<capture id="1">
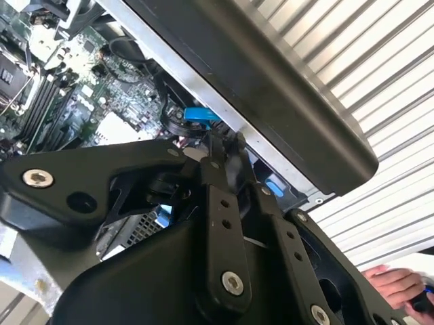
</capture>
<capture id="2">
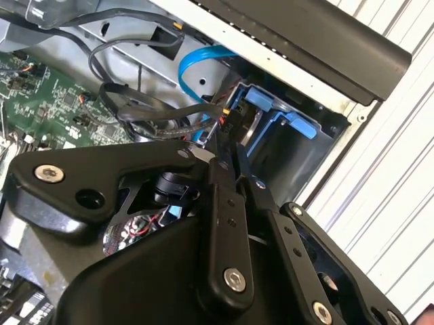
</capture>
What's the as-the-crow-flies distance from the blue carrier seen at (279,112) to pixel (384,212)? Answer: Estimated: 239 mm.
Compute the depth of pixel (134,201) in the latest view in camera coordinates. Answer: Pixel (134,201) in the latest view sits about 108 mm away.
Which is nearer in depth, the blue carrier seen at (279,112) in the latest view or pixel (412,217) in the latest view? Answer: The blue carrier seen at (279,112) in the latest view, I think.
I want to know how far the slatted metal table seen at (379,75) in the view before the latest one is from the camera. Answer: It's 280 mm away.
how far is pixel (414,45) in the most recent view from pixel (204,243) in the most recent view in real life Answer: About 332 mm apart.
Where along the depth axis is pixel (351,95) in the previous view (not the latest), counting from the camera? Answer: About 298 mm.
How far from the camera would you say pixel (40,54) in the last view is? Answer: Looks like 313 mm.
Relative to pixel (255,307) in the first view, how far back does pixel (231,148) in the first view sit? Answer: 95 mm, approximately.
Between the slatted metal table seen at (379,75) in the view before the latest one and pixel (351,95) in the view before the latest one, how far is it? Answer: 32 mm or so.
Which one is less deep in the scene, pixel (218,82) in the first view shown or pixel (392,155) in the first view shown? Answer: That's pixel (218,82) in the first view shown.
